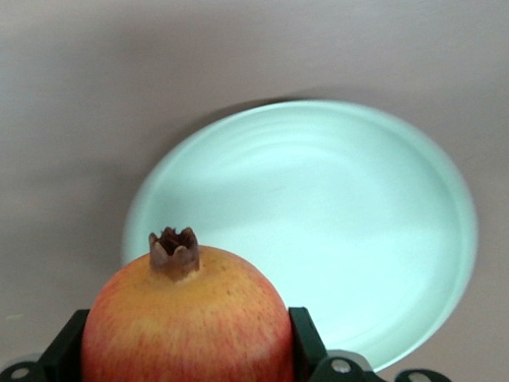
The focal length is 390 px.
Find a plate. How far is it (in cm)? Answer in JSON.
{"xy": [344, 204], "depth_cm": 27.0}
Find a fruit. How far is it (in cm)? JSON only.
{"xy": [187, 338], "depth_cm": 10.9}
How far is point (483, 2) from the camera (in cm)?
22.1
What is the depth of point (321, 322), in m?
0.31
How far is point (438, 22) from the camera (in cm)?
22.7
